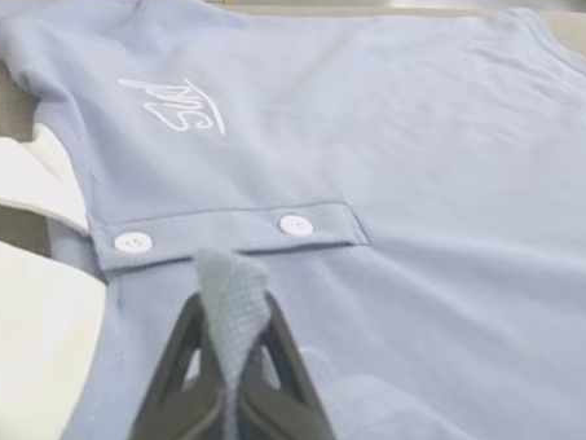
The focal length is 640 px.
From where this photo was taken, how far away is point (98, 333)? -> ~17.5 cm
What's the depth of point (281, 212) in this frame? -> ~24.8 cm
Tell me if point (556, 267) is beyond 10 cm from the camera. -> yes
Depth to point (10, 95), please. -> ~28.4 cm
